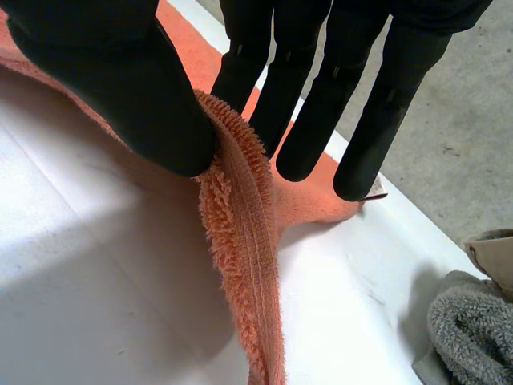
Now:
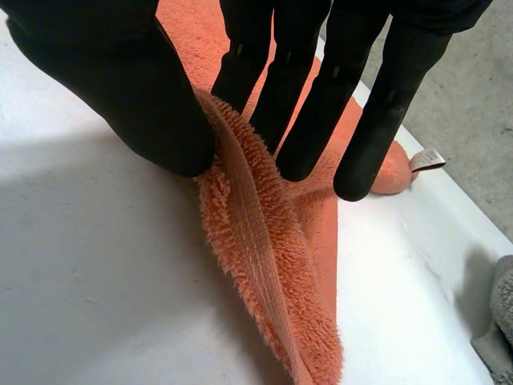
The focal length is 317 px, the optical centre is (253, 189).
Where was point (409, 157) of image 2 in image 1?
hidden
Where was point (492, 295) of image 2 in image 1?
[427, 319]
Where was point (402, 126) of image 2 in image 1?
hidden
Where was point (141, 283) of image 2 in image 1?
[64, 364]
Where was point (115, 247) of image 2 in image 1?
[39, 331]
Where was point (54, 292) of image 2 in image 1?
out of view
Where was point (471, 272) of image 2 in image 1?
[418, 292]
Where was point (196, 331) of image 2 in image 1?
out of view
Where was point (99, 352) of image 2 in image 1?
out of view
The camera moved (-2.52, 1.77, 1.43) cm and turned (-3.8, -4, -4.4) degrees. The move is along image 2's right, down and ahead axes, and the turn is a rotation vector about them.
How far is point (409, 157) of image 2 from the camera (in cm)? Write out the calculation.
Match in image 1: hidden, so can't triangulate
Estimated depth: about 44.0 cm
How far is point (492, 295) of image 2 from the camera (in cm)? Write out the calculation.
Match in image 1: (427, 319)
Lens distortion: small
Without the rotation = (427, 319) rotated by (3.8, 4, 4.4) degrees = (442, 314)
Disparity in x = 442 - 492 = -50 px
Pixels from centre = 442 - 253 = 189 px
Depth = (focal length * move right - pixels from centre * move ahead) / disparity = (317 * (-2.52) - 189 * 1.43) / (-50) = (-798.84 - 270.27) / (-50) = -1069.11 / (-50) = 21.4 cm
